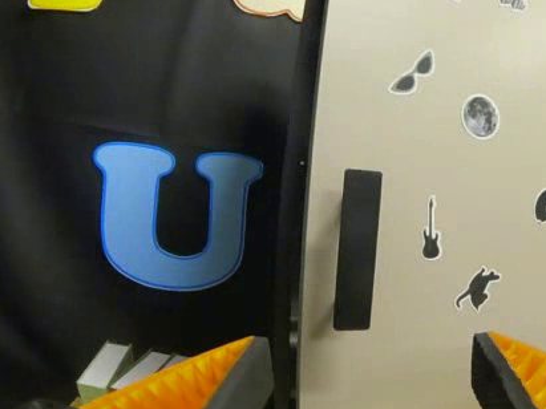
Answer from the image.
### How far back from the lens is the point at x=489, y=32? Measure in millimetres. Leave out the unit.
370

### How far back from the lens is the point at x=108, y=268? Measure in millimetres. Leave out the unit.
794

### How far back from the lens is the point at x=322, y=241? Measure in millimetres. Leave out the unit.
383

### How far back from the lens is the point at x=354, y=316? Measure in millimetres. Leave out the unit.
384

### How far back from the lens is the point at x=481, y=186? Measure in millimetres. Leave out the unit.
381

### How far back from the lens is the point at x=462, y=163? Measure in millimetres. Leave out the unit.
381

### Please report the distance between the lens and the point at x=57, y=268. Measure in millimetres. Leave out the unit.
777

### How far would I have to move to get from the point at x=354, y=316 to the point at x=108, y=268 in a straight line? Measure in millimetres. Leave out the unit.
573

